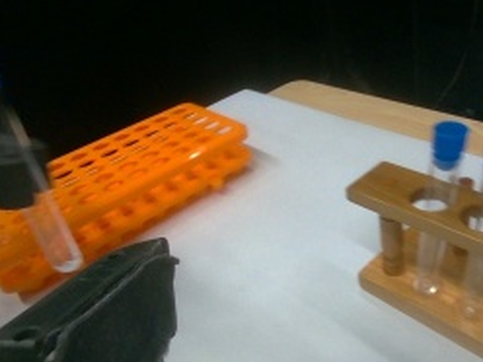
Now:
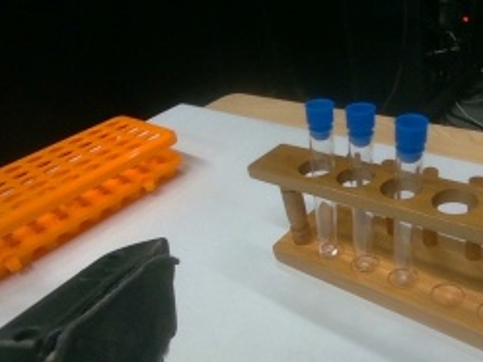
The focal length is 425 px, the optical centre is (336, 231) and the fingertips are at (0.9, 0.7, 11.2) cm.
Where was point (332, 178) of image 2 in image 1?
[453, 214]
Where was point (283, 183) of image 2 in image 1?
[386, 212]
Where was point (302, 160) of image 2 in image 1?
[413, 187]
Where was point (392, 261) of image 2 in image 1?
out of view
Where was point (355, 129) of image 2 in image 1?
out of view
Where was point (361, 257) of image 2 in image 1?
[465, 300]
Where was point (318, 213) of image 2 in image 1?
[421, 246]
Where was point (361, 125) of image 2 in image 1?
out of view
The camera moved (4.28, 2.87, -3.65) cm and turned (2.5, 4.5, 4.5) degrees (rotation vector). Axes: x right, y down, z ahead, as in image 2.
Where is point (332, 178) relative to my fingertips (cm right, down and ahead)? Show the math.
Same point in image 1: (453, 214)
Lens distortion: small
Corrected for the turn = (453, 214) rotated by (-2.5, -4.5, -4.5) degrees = (417, 225)
Shift in x = 417 - 332 = 85 px
Pixels from centre = 417 - 336 = 81 px
Depth = (focal length * move right - pixels from centre * move ahead) / shift = (425 * 4.28 - 81 * (-3.65)) / 85 = (1819 - (-295.65)) / 85 = 2114.65 / 85 = 24.9 cm
Right of the camera = (x - centre x) * depth / focal length = (332 - 336) * 24.9 / 425 = -0.2 cm
Down from the camera = (y - centre y) * depth / focal length = (178 - 231) * 24.9 / 425 = -3.1 cm
From the fingertips = (right, down, depth) - fingertips = (-0.2, -3.1, 24.9) - (0.9, 0.7, 11.2) = (-1.1, -3.8, 13.7) cm
Would closing now pinch that exact spot? no
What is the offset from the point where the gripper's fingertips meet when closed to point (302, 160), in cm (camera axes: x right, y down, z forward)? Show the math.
Same point in image 1: (413, 187)
Lens distortion: small
Corrected for the turn = (413, 187) rotated by (-2.5, -4.5, -4.5) degrees = (376, 202)
Shift in x = 376 - 302 = 74 px
Pixels from centre = 376 - 336 = 40 px
Depth = (focal length * move right - pixels from centre * move ahead) / shift = (425 * 4.28 - 40 * (-3.65)) / 74 = (1819 - (-146)) / 74 = 1965 / 74 = 26.6 cm
Right of the camera = (x - centre x) * depth / focal length = (302 - 336) * 26.6 / 425 = -2.1 cm
Down from the camera = (y - centre y) * depth / focal length = (160 - 231) * 26.6 / 425 = -4.4 cm
From the fingertips = (right, down, depth) - fingertips = (-2.1, -4.4, 26.6) - (0.9, 0.7, 11.2) = (-3.0, -5.1, 15.4) cm
Would closing now pinch that exact spot? no
